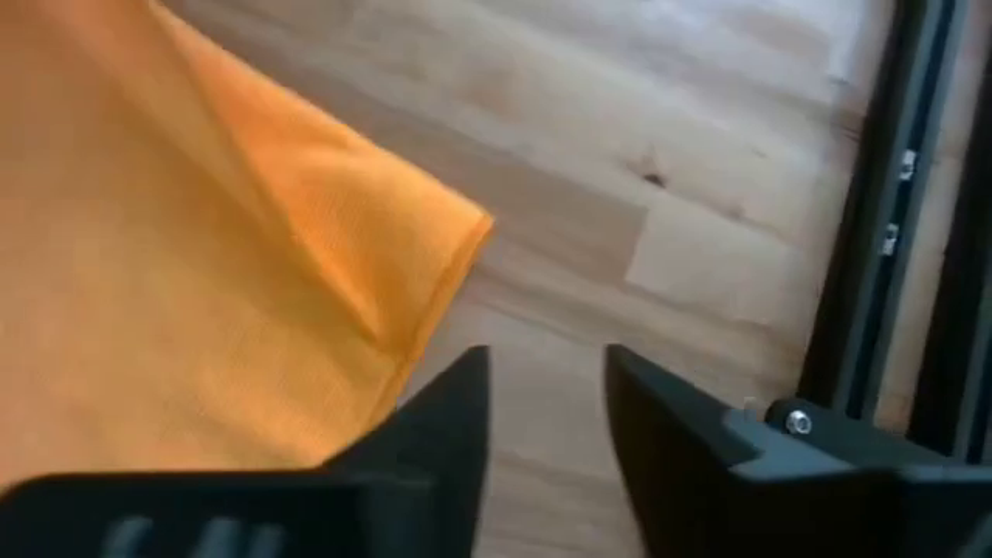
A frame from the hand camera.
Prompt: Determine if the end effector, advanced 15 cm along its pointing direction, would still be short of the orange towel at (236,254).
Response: Nope

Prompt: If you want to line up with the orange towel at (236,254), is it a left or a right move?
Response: Left

